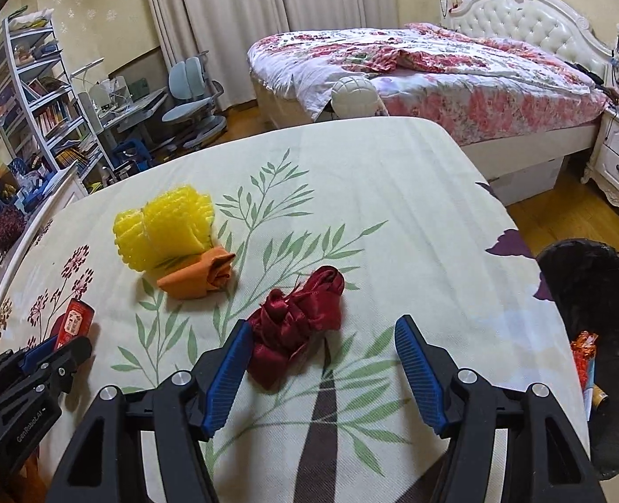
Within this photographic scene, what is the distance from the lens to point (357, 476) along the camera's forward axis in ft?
0.276

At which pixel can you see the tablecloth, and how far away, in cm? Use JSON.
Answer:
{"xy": [364, 206], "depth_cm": 19.1}

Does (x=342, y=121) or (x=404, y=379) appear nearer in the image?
(x=404, y=379)

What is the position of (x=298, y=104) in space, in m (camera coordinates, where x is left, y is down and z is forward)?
(0.032, -0.378, 0.625)

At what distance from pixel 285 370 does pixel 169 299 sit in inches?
3.83

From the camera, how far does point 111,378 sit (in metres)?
0.130

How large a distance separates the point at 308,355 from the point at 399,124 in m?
0.272

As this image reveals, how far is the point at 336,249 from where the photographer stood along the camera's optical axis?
0.169 m

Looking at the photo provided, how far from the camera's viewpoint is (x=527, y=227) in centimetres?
88.7

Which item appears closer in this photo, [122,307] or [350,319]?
[350,319]

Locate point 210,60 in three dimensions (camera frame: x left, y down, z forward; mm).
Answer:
(972, -1835, 2011)

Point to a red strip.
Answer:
(72, 319)

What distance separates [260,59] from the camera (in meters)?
1.118

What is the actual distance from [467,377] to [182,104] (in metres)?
2.758

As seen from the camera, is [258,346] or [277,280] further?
[277,280]

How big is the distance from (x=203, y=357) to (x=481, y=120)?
0.814 m

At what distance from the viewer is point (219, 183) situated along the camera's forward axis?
0.253m

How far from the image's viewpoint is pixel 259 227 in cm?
19.6

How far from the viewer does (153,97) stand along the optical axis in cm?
167.7
